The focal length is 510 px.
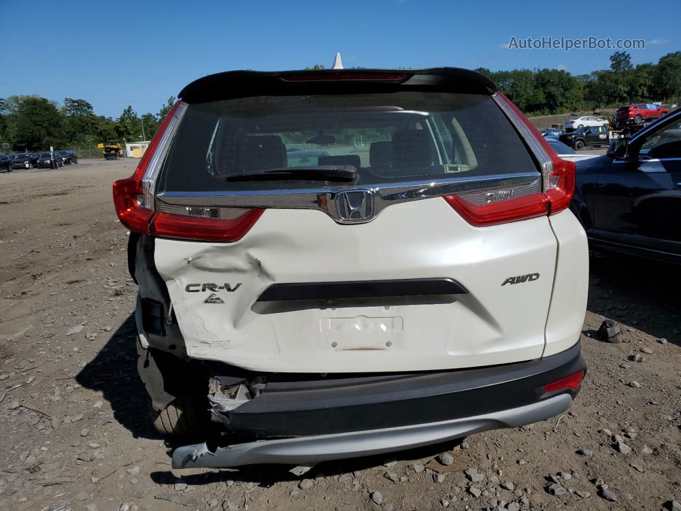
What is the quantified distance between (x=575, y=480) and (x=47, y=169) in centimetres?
4785

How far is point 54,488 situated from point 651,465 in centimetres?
290

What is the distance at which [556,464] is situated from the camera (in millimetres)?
2496

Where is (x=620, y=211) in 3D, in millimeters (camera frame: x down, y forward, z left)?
(-405, 4664, -2578)

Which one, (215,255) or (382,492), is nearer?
(215,255)

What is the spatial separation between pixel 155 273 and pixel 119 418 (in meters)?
1.50

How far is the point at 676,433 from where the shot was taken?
269cm

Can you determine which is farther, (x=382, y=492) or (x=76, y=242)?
(x=76, y=242)

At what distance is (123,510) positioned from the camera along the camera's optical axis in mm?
2289

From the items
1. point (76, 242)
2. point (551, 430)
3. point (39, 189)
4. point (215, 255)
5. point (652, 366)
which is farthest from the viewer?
point (39, 189)

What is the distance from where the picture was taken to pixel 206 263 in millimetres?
1947

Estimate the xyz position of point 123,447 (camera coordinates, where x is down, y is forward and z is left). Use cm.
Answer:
(105, 278, 119)

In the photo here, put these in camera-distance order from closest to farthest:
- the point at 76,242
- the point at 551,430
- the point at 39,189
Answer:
the point at 551,430, the point at 76,242, the point at 39,189

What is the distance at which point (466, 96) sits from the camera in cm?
223

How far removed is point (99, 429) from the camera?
2.96 m

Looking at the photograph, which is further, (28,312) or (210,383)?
(28,312)

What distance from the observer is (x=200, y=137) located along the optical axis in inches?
83.4

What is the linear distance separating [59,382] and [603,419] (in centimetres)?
353

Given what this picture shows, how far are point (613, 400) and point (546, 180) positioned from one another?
5.66ft

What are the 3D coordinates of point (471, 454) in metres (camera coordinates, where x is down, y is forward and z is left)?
(1.03, 2.61, -0.68)

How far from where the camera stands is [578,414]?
292 centimetres

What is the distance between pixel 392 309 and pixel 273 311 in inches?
18.1

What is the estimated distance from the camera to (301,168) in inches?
77.5
